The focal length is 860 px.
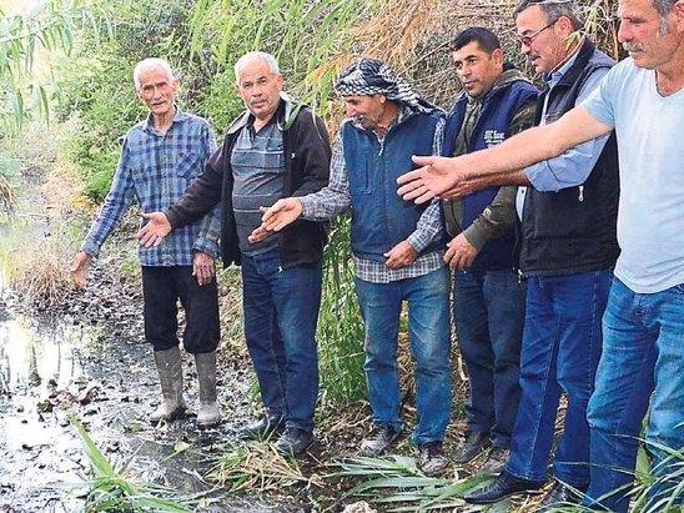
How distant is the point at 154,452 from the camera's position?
4.35m

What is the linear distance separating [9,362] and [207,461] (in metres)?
2.97

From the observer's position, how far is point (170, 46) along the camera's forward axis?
34.0 ft

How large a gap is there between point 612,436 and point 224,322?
4.44m

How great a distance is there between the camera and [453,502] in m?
3.40

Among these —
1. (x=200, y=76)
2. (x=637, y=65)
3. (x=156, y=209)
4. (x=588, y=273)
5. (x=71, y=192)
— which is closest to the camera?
(x=637, y=65)

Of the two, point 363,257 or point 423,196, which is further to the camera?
point 363,257

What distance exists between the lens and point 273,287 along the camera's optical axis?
161 inches

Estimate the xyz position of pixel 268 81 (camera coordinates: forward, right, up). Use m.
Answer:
(3.93, -0.33, 0.80)

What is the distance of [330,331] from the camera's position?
468cm

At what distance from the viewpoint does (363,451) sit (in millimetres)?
3991

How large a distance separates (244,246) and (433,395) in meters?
1.15

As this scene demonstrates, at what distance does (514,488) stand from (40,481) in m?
2.25

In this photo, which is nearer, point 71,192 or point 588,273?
point 588,273

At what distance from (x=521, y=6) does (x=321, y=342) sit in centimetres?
236

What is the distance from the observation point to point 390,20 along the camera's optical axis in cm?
405

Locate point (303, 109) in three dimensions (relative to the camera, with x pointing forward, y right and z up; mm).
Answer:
(4056, -180, 696)

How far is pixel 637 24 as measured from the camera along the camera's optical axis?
91.2 inches

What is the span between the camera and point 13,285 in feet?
30.2

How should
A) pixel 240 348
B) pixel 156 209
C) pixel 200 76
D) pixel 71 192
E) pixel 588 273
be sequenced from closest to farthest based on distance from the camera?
pixel 588 273
pixel 156 209
pixel 240 348
pixel 200 76
pixel 71 192

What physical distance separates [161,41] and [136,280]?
3.69 m

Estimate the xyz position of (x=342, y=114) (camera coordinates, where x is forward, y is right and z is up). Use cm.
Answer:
(479, 0, 79)

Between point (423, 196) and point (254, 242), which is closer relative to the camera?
point (423, 196)
